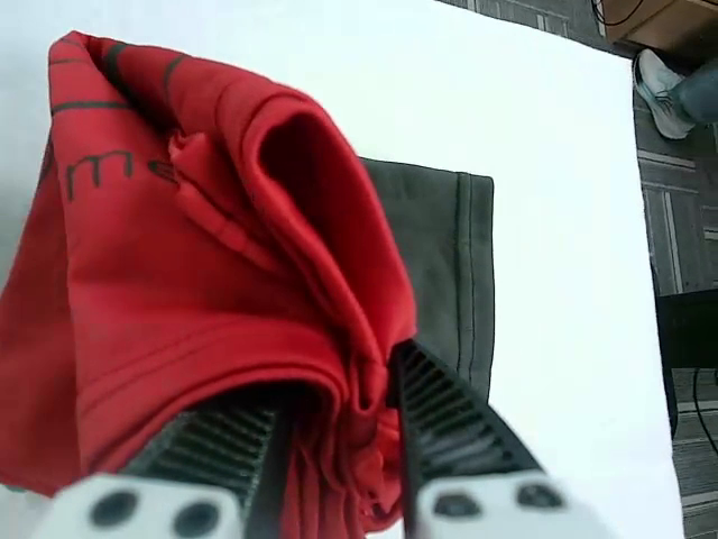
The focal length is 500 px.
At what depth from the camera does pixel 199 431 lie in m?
0.092

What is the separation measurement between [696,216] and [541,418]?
5.039ft

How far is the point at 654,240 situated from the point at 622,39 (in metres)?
0.614

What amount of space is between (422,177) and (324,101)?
0.100 metres

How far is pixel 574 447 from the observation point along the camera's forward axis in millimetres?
323

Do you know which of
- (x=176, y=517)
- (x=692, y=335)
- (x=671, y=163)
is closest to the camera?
(x=176, y=517)

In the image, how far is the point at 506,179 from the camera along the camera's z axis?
1.134ft

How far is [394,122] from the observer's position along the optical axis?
321 millimetres

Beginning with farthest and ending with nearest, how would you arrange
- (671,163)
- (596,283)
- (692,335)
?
1. (671,163)
2. (692,335)
3. (596,283)

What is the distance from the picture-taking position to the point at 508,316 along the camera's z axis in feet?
1.065

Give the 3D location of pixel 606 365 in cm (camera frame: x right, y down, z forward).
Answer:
(16.1, 6.5, 34.6)

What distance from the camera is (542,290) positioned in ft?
1.110

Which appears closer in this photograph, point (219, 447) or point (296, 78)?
point (219, 447)

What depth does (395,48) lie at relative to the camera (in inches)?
13.13

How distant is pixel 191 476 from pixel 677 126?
1782mm

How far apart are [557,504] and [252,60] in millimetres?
286

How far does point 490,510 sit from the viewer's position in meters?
0.075

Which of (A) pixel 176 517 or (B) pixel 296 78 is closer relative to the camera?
(A) pixel 176 517

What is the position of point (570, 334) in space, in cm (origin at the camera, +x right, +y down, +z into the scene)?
(13.5, 4.3, 34.0)

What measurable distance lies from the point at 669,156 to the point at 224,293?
1.758 metres

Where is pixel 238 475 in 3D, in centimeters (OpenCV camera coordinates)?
(-2.2, 3.4, 8.4)

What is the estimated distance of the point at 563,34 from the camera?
1.477 metres
